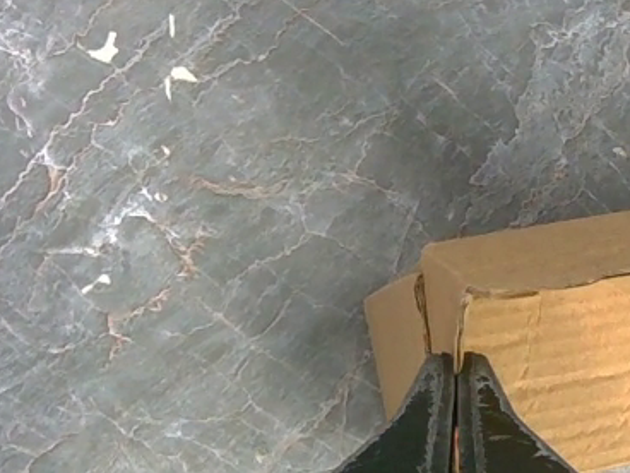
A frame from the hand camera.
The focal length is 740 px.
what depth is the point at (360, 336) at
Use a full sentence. The range from the camera to the point at (360, 336) is 25.1 cm.
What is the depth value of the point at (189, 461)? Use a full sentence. Seen from the camera, the point at (189, 461) lies at a depth of 24.3 cm.
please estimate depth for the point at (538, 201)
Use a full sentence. The range from the camera to the point at (538, 201) is 26.1 cm.
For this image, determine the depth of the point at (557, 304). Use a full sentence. In this image, the depth of the point at (557, 304) is roughly 16.3 cm.
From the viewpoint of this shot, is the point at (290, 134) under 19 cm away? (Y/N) N
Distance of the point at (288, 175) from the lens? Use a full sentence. The range from the camera to the point at (288, 175) is 26.0 cm.
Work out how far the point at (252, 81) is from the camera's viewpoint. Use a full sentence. By my estimate, the point at (252, 81) is 26.5 cm from the camera.
